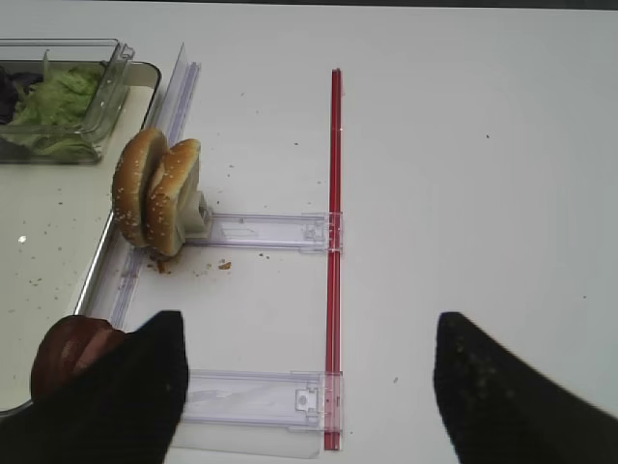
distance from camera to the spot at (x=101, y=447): 7.6 cm
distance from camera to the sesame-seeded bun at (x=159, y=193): 31.9 cm
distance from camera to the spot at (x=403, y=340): 34.3 cm
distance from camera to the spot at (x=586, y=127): 47.2 cm
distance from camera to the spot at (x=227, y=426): 31.1 cm
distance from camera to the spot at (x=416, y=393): 32.2 cm
